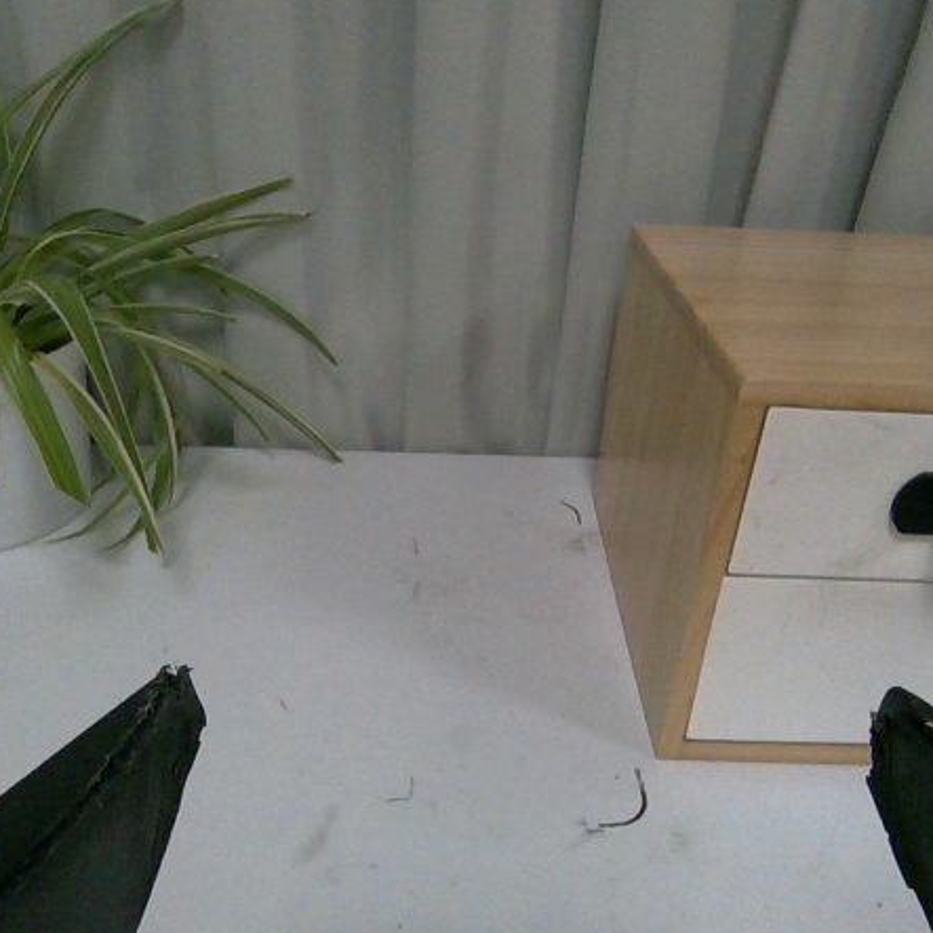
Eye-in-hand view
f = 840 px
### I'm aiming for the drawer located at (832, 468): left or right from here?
right

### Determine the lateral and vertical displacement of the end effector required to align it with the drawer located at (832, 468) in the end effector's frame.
14.7 cm right and 8.7 cm down

